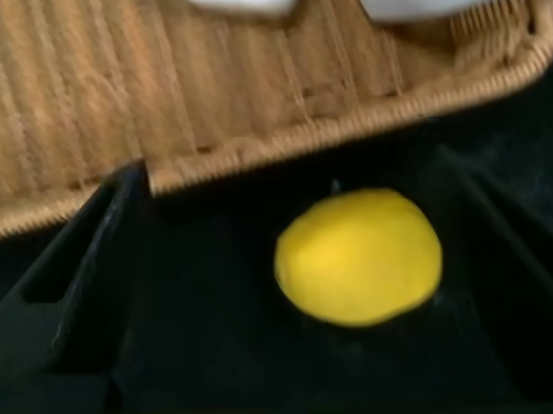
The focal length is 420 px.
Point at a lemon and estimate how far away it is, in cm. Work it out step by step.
Pixel: (359, 248)
Edge pixels: (329, 197), (384, 319)
Size in pixels = √((384 - 329)² + (319 - 197)²) = 134 px
Actual size ≈ 6.4 cm
Depth = focal length · actual size / size in pixels = 420 · 6.4 / 134 = 20.1 cm
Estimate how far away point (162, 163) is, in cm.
22.3
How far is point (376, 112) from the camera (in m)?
0.168
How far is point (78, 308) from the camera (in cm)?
7.7
